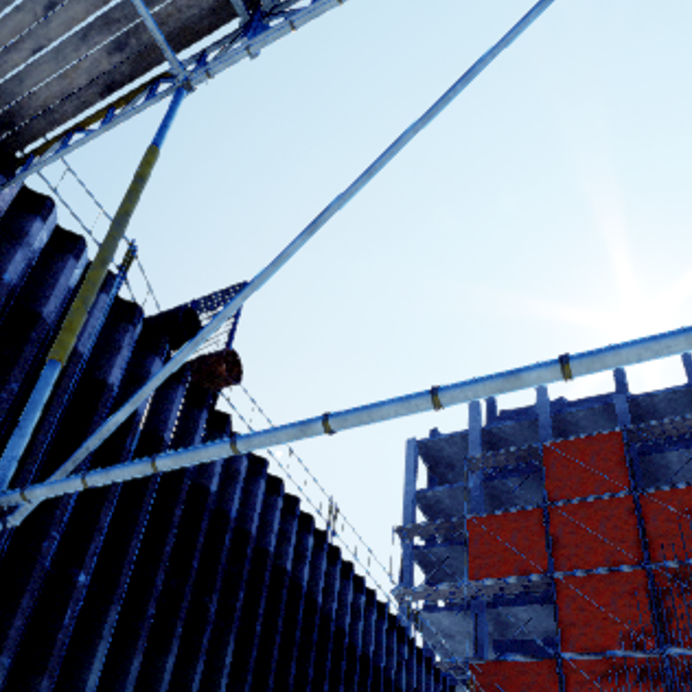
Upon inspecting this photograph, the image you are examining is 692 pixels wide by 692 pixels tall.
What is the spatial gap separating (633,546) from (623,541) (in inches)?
19.6

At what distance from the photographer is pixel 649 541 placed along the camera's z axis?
33.0m

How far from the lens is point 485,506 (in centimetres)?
4334

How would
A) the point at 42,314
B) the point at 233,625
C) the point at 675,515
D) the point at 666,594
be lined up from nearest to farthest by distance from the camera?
the point at 42,314 → the point at 233,625 → the point at 666,594 → the point at 675,515

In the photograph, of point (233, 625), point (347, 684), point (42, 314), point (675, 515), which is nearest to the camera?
point (42, 314)

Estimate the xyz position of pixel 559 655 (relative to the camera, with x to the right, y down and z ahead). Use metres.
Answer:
(9.17, 13.69, 30.53)

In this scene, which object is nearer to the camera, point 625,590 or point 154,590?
point 154,590

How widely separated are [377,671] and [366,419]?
10709mm

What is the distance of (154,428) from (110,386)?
0.86 metres

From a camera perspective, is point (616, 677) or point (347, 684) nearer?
point (347, 684)

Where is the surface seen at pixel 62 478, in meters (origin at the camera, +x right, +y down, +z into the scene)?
(-1.15, 0.54, 2.65)

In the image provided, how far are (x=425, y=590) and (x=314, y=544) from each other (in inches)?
1075

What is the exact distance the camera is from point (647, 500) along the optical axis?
113ft

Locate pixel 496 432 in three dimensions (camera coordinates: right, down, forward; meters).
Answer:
(8.86, 5.71, 44.68)

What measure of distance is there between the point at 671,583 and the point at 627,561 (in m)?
1.96

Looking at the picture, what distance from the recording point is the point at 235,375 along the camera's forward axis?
9084 mm

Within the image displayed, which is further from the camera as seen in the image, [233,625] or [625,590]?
[625,590]

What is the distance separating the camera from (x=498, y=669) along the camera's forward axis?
102 feet

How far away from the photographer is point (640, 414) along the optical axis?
4273 cm

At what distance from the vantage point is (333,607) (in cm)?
1046

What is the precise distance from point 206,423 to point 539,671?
2736cm

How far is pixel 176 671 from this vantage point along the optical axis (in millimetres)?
6908

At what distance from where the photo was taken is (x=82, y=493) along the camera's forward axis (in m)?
6.41
